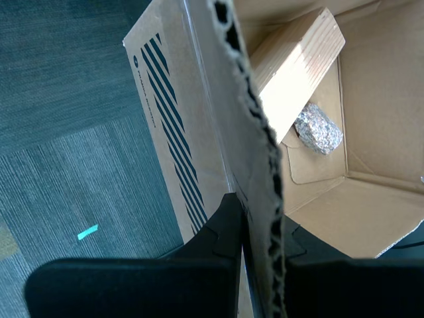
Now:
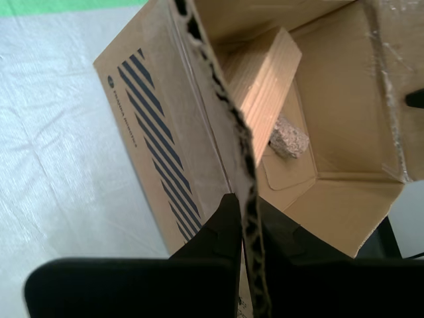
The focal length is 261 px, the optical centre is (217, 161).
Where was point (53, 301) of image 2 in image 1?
on the gripper
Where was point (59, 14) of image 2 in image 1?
out of view
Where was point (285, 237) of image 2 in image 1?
on the gripper
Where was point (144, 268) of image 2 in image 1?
on the gripper
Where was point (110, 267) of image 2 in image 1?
on the gripper
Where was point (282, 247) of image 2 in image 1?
on the gripper
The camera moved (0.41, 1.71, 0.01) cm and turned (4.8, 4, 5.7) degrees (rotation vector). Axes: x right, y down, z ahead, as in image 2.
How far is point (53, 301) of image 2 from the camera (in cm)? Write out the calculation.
Match in image 1: it moves with the camera, so can't triangulate
Depth by eye ≈ 3.6 cm
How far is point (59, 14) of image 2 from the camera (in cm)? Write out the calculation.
Match in image 1: out of view, so can't triangulate
Depth by eye ≈ 20.6 cm
